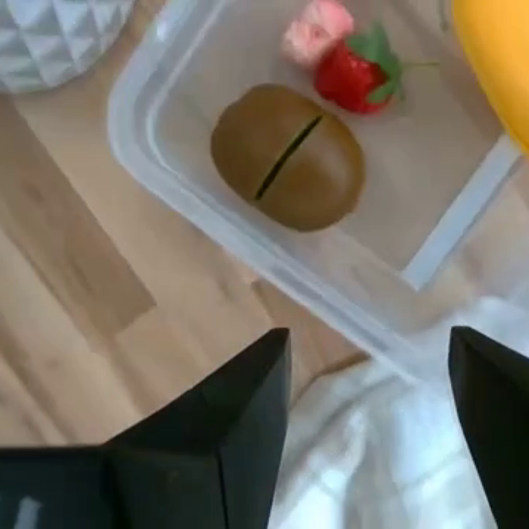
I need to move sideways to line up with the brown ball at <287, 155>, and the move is 0.028 metres to the left.
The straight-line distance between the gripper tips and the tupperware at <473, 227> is 0.139 metres.
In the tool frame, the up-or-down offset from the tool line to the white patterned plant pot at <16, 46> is 0.071 metres up.
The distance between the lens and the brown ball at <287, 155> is 0.186 metres.
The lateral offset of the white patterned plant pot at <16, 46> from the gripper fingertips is 0.133 metres to the left.
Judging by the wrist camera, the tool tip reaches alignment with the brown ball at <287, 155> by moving up.
